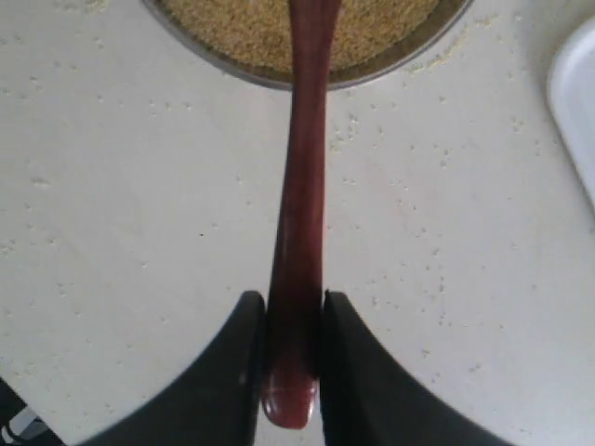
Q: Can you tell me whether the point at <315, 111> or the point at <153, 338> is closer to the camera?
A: the point at <315, 111>
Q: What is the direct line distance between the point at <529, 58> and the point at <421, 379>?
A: 199 mm
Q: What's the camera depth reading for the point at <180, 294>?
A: 260 mm
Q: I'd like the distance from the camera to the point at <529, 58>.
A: 235 mm
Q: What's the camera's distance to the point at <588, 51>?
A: 233 mm
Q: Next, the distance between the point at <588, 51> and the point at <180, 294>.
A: 250 mm
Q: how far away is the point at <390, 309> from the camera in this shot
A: 275 mm
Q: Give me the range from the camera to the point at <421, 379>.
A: 293 mm
